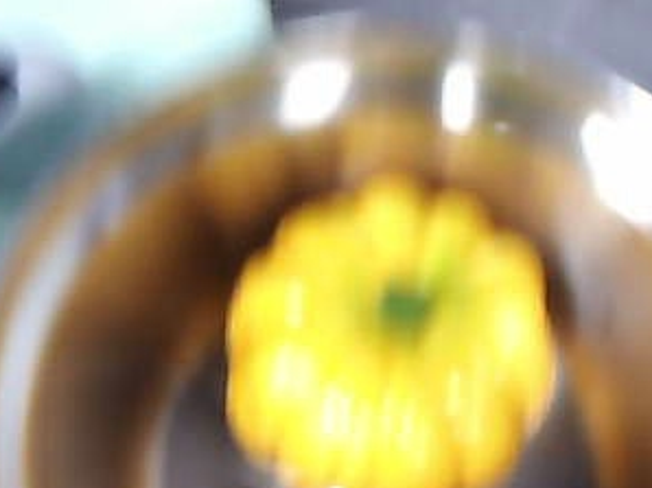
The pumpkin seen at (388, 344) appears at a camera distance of 21.9 cm.
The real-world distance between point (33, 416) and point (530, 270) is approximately 11.5 cm.
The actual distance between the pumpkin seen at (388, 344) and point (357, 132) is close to 4.9 cm.
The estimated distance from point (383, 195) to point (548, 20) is 18.0 cm.
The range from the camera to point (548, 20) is 38.4 cm.
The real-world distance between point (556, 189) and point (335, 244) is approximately 5.2 cm.
